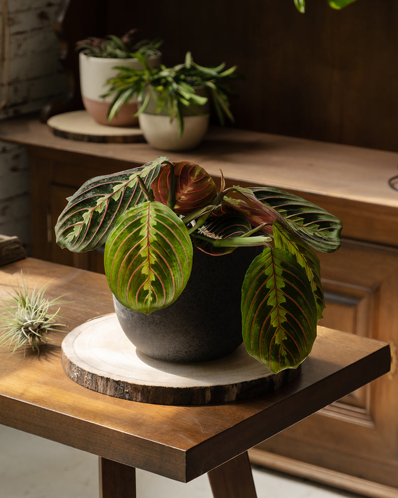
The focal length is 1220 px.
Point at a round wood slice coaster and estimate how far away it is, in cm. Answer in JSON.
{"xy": [155, 377], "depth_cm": 121.8}
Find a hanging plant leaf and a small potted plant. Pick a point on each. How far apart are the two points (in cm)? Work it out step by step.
Hanging plant leaf: pixel (278, 311), depth ~ 116.5 cm
Small potted plant: pixel (204, 261), depth ~ 121.3 cm
Gap across the image ~ 8.4 cm
Depth gap = 121.3 - 116.5 = 4.8 cm
Total distance = sqrt(gap across the image**2 + depth gap**2) = sqrt(8.4**2 + 4.8**2) = 9.7 cm
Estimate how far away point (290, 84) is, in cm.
232.4
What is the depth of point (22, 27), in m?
2.385
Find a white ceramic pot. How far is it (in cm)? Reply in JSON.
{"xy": [99, 87], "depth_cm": 225.1}
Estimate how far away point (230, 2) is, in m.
2.338
